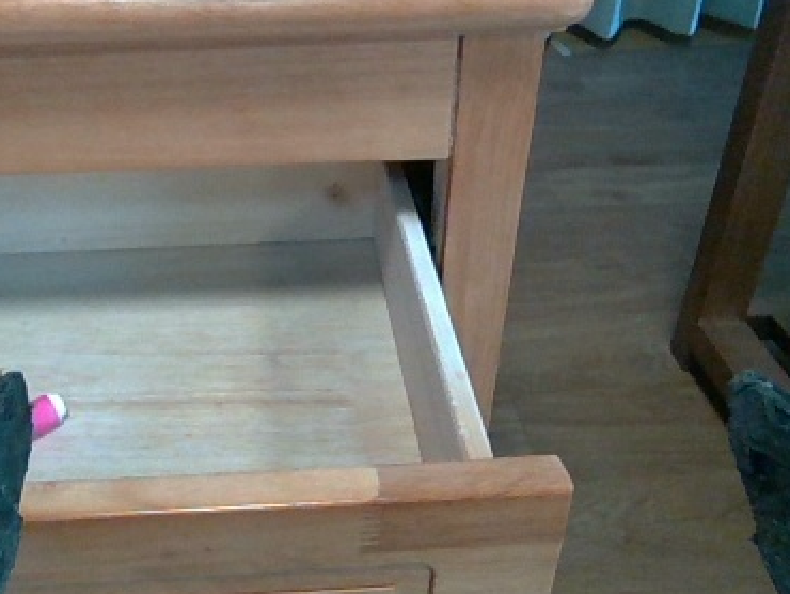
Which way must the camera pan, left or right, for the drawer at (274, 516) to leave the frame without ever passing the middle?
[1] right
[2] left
1
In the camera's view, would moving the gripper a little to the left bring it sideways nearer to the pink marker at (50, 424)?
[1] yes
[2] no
1
